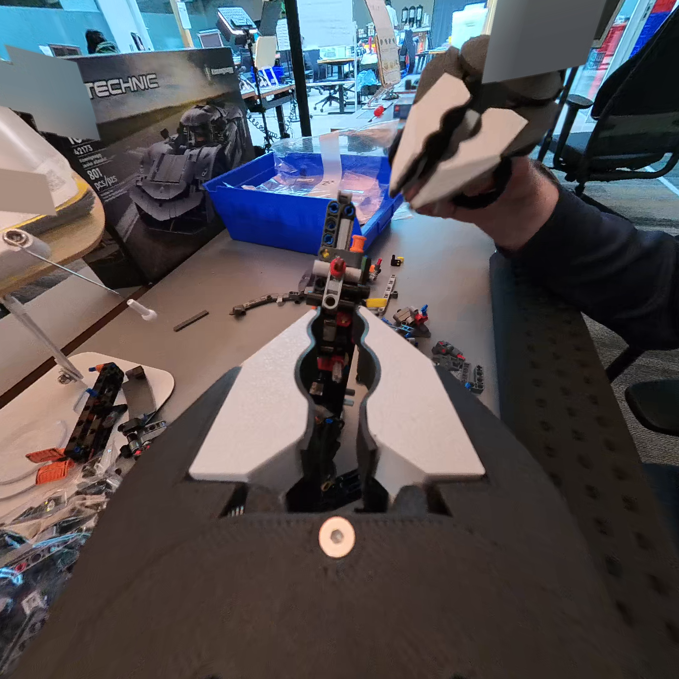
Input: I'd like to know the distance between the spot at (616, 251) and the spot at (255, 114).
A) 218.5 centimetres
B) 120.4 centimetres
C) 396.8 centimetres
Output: C
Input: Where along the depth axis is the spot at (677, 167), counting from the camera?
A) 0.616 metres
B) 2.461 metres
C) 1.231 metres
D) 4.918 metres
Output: B
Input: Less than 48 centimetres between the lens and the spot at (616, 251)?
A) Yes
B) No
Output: A
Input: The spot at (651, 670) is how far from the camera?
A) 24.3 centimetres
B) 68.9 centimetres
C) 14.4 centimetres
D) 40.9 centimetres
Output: C
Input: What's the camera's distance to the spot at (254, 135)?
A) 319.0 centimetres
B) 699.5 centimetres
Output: A
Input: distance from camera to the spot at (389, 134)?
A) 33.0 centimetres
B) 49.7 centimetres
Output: B
